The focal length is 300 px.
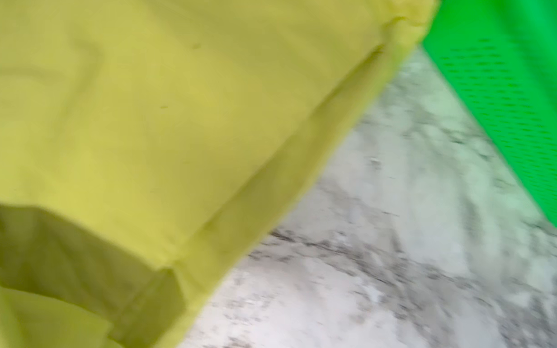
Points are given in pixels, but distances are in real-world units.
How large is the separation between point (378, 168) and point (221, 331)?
0.573ft

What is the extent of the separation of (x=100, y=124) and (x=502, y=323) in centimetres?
42.3

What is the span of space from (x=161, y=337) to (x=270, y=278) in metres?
0.082

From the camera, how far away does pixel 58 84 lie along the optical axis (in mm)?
136

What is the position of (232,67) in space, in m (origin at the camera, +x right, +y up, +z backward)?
(-0.026, 0.055, -0.173)

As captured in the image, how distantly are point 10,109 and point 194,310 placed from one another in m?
0.138

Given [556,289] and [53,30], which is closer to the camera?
[53,30]

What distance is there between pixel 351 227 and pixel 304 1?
15.5 centimetres

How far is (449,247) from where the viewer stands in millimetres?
305

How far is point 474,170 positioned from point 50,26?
360 millimetres

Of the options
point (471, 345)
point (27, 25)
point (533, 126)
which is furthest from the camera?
point (471, 345)

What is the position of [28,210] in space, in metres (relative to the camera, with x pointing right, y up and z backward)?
(-0.118, -0.016, -0.130)

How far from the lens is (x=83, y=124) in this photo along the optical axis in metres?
0.141

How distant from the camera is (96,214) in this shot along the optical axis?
144 mm

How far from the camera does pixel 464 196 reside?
318 mm

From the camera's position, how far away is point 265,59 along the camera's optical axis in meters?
0.185

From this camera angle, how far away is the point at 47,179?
0.133m

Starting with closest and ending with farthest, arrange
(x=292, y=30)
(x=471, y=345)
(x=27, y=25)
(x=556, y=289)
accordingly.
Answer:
1. (x=27, y=25)
2. (x=292, y=30)
3. (x=471, y=345)
4. (x=556, y=289)

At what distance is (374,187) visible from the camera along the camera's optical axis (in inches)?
10.39

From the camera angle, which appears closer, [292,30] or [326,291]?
[292,30]

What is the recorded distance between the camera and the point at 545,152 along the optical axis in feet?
0.935

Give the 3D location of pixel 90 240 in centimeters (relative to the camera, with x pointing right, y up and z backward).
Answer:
(-9.6, -3.2, -14.4)

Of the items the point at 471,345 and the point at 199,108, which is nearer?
the point at 199,108
